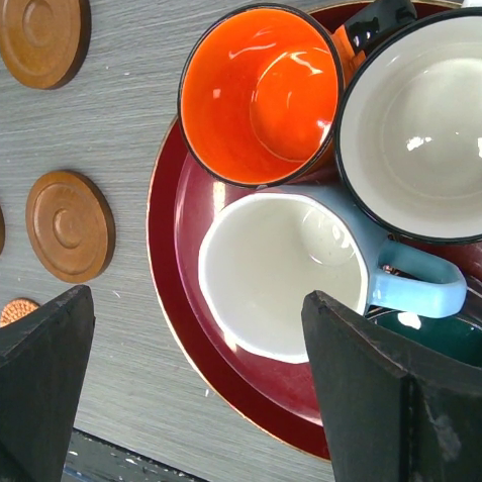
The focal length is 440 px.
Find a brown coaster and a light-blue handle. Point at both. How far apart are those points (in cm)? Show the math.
Brown coaster: pixel (70, 216), depth: about 41.5 cm
Light-blue handle: pixel (432, 295), depth: about 18.2 cm
Difference in the image plane: about 22.9 cm
Depth difference = 41.5 - 18.2 = 23.3 cm
Distance = sqrt(difference in the image plane^2 + depth difference^2) = sqrt(22.9^2 + 23.3^2) = 32.7 cm
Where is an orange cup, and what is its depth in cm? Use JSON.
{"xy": [269, 68], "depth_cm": 28.2}
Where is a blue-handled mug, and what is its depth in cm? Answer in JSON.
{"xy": [292, 244], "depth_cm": 26.5}
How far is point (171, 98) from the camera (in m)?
0.340
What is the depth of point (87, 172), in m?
0.401
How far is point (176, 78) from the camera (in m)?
0.333
